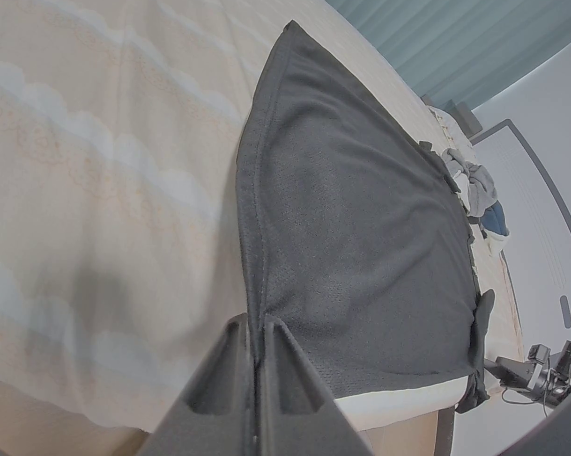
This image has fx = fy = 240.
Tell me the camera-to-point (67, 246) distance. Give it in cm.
6.8
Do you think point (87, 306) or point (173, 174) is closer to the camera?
point (87, 306)
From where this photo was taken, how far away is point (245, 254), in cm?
11.5
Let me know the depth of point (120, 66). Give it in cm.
10.0
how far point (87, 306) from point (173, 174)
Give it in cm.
6.9
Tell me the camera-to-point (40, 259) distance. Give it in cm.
6.0
